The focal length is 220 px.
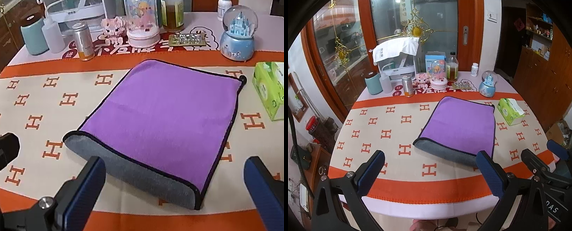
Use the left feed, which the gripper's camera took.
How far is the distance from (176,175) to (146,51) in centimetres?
39.5

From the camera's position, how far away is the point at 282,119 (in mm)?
395

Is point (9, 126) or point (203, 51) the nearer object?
point (9, 126)

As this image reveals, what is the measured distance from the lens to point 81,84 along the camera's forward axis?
56.7 centimetres

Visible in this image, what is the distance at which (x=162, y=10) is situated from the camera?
0.63 meters

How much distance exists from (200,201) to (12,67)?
77.3 cm

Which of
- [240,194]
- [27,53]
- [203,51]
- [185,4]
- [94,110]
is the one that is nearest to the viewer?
[240,194]

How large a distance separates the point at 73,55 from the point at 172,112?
0.42 meters

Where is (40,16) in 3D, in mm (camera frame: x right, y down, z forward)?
(-386, -345, 658)

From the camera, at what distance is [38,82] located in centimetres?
61.0

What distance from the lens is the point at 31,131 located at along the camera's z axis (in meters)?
0.48

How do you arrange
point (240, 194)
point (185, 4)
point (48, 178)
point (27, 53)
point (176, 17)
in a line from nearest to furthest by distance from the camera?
1. point (240, 194)
2. point (48, 178)
3. point (176, 17)
4. point (27, 53)
5. point (185, 4)

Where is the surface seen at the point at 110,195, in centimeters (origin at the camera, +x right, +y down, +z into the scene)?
(-5.9, 14.3, 36.1)

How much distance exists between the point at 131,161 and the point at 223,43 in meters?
0.39

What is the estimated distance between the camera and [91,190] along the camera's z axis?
0.355ft

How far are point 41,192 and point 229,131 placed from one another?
1.305ft

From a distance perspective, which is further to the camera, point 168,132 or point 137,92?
point 137,92

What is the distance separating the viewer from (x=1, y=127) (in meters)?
0.51

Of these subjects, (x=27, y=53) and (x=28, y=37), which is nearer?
(x=28, y=37)

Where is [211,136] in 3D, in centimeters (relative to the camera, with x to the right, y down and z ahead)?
(13.4, 4.3, 40.0)

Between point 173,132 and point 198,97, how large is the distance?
0.355ft

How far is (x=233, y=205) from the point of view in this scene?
1.026ft

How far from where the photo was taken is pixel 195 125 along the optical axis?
0.42 m
